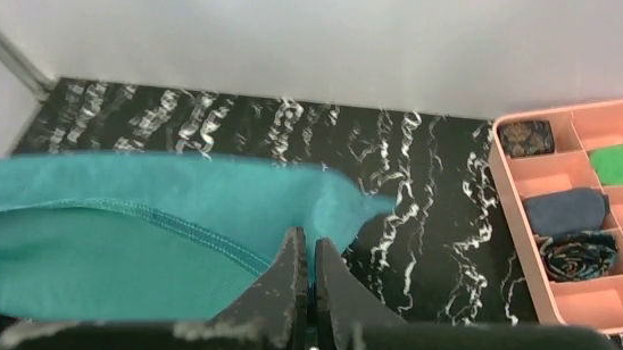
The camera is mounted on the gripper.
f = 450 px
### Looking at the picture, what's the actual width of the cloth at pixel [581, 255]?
0.056 meters.

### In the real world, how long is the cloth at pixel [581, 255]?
0.089 meters.

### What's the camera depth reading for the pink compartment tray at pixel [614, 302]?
0.549 meters.

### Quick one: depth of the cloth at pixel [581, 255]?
0.543 meters.

